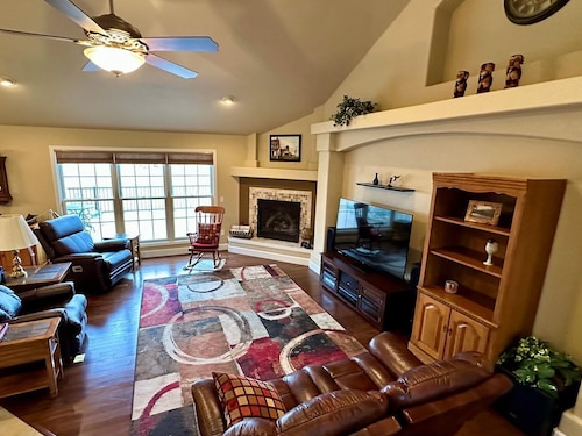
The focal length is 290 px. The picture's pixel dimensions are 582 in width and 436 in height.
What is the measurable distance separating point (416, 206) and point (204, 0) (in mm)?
3188

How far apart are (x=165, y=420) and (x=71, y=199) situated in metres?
4.50

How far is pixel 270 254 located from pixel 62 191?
12.8 ft

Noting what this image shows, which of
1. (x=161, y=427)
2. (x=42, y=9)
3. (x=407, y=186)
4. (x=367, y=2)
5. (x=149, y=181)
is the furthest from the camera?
(x=149, y=181)

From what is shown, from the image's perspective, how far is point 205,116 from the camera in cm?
501

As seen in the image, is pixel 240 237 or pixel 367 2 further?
pixel 240 237

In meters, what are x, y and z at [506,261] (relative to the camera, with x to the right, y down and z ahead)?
(1.60, 0.32, 2.34)

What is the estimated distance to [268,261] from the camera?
224 inches

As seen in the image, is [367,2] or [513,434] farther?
[367,2]

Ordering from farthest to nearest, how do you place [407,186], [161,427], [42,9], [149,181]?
[149,181], [407,186], [42,9], [161,427]

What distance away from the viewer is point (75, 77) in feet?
11.4

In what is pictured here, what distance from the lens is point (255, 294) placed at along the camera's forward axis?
422 cm

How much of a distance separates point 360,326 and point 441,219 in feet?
5.25

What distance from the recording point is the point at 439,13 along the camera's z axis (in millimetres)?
3180

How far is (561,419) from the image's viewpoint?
221 centimetres

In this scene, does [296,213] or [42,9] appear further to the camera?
[296,213]

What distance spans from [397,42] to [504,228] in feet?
8.20

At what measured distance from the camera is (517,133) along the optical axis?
249 centimetres

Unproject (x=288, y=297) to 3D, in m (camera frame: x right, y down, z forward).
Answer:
(-0.06, 1.13, 4.21)

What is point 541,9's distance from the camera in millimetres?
2529

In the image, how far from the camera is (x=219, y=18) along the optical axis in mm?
2992

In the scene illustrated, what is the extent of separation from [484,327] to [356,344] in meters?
1.24

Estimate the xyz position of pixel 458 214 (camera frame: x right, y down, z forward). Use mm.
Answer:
(1636, -32, 3060)
